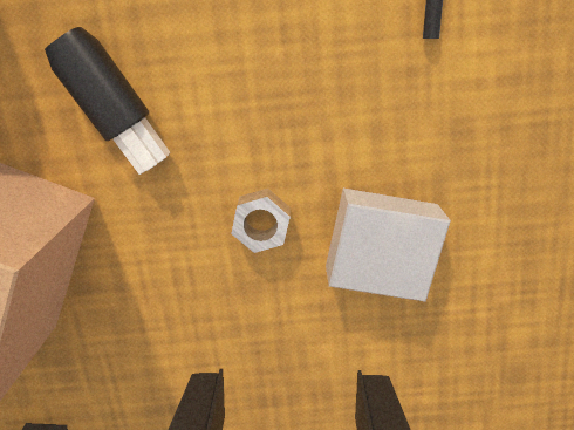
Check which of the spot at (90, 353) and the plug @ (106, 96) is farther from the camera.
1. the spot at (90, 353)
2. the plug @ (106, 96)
1

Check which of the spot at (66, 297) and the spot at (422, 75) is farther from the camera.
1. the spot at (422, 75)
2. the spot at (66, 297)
2

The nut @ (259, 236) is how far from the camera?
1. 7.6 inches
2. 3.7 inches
1

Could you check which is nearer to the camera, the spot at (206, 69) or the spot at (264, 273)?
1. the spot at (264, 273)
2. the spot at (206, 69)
2

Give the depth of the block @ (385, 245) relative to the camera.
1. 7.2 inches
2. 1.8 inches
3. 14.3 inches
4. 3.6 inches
1

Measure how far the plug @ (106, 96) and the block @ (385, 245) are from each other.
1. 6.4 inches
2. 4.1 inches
2

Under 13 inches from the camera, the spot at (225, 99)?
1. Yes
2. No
1

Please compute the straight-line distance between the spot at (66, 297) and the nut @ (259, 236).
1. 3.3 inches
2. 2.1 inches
1

